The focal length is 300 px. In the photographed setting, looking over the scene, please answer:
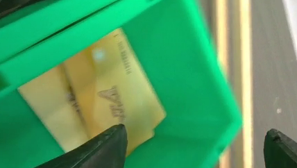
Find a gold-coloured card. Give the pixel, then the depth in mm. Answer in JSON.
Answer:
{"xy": [114, 101], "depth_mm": 231}

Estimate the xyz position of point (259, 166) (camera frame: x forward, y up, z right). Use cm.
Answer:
(38.4, -11.1, 15.0)

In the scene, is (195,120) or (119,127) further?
(195,120)

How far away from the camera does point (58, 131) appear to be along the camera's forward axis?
0.21 m

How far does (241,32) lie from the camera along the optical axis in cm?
29.2

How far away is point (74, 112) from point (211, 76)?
9.6 cm

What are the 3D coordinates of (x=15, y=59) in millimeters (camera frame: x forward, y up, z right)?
(123, 9, -49)

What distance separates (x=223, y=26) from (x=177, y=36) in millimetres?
127

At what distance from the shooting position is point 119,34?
0.24 m

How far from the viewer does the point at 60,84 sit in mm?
211

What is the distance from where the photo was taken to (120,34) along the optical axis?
23.7 cm

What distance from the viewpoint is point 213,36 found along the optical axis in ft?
1.04

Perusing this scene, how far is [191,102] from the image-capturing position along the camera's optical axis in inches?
9.10

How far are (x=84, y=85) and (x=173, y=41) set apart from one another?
6.9cm

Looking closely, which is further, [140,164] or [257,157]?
[257,157]

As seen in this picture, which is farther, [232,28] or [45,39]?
[232,28]

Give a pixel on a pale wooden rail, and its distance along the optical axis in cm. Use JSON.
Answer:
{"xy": [232, 67], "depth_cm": 30.2}

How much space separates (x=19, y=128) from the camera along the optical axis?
0.20 m

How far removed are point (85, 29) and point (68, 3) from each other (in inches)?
0.51
